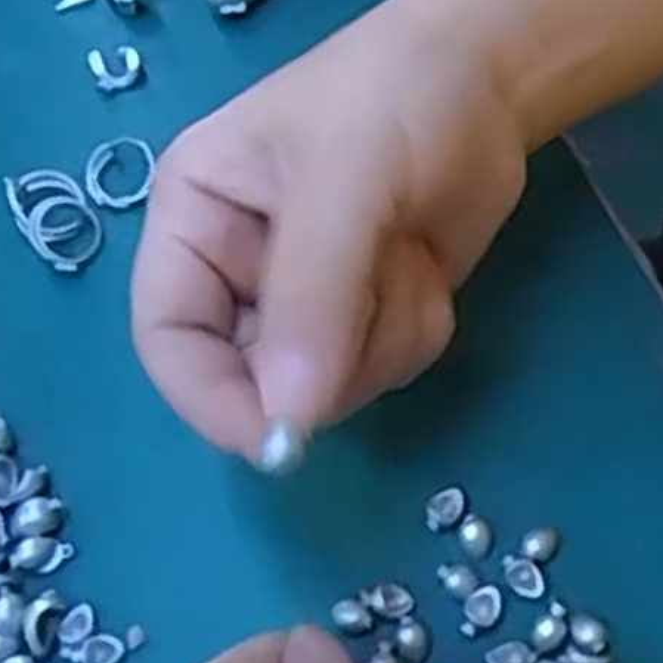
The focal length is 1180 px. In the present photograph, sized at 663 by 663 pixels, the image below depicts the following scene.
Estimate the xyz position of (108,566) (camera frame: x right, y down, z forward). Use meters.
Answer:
(-0.054, 0.056, 0.301)

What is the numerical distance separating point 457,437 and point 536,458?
20mm

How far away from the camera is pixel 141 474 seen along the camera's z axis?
312 mm

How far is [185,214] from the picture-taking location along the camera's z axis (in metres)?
0.26

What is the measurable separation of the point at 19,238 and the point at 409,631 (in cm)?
16.1

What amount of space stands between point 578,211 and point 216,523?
130 millimetres

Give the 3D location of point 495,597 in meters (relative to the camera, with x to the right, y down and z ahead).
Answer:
(0.038, 0.060, 0.281)

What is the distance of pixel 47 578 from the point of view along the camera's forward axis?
29.9 cm

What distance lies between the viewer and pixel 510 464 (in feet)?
0.98

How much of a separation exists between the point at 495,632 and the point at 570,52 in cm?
13.9

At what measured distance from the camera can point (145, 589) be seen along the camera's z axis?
11.72 inches

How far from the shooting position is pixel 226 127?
26.2 cm

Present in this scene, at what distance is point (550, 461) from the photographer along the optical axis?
298mm

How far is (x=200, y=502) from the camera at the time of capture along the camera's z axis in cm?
30.8

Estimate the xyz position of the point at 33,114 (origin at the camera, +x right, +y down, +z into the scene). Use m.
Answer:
(-0.093, -0.068, 0.367)

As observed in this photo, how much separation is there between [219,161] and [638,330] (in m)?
0.13

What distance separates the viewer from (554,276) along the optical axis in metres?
0.32
